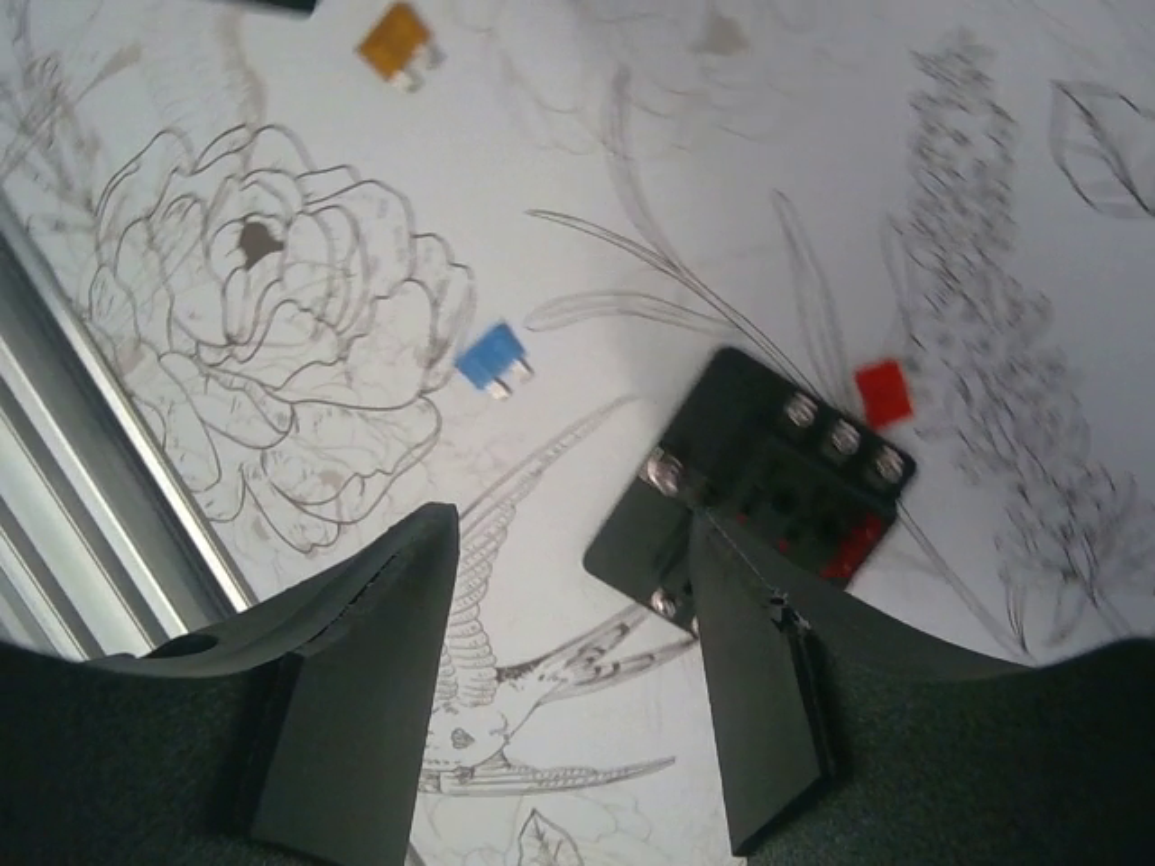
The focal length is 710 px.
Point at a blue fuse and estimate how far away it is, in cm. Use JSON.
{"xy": [495, 356], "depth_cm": 22.4}
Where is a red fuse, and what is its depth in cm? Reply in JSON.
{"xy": [885, 392], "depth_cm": 20.8}
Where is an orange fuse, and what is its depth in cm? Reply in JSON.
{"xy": [399, 46], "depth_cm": 20.7}
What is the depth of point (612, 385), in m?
0.22
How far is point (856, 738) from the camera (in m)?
0.06
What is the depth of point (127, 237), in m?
0.23
